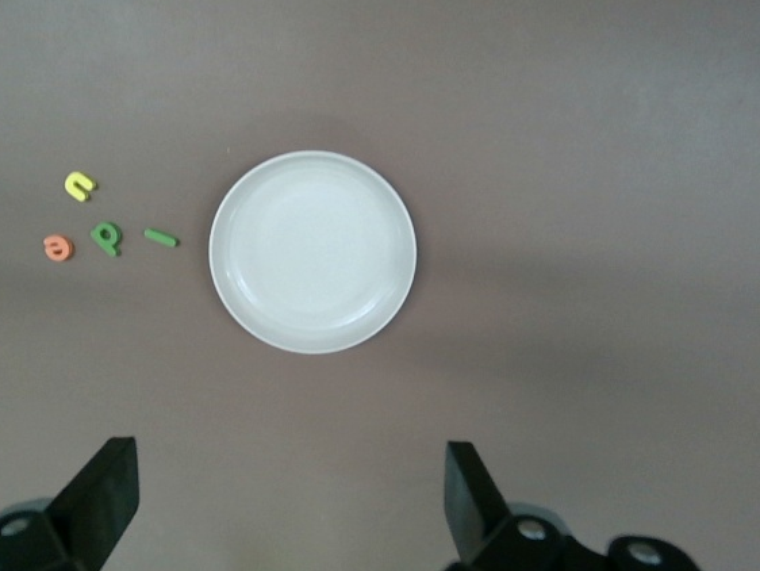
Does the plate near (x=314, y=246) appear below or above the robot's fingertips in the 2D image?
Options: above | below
above
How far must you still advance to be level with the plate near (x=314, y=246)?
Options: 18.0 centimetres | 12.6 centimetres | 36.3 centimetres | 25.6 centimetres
36.3 centimetres
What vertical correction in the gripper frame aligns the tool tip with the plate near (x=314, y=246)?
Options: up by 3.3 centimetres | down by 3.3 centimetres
up by 3.3 centimetres
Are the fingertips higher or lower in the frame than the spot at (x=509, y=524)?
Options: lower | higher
higher
